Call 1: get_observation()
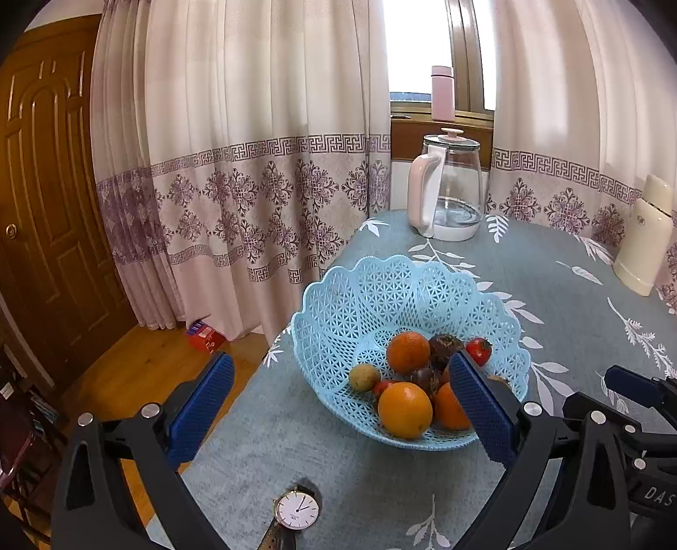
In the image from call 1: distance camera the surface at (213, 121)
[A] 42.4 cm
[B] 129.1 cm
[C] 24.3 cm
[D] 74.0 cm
[D]

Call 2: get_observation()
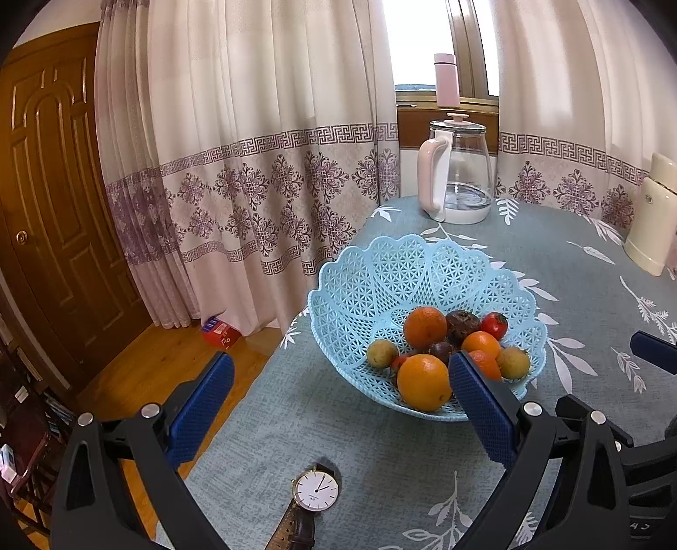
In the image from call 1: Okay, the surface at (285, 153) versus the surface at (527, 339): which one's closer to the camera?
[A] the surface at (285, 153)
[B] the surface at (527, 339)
[B]

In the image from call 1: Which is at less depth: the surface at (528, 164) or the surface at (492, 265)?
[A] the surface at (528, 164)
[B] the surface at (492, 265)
[B]

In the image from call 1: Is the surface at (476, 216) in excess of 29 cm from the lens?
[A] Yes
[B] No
[A]

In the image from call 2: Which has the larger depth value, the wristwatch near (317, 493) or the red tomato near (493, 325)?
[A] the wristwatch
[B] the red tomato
[B]

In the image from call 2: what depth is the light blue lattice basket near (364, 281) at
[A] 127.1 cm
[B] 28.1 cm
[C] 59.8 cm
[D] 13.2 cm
[B]

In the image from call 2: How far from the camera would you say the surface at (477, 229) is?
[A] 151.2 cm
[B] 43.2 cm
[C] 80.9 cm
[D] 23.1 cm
[B]

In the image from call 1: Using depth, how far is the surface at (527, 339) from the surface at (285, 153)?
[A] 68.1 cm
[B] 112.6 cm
[A]

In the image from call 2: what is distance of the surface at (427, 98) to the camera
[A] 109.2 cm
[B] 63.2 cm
[B]

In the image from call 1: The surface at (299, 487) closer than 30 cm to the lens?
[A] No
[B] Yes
[B]

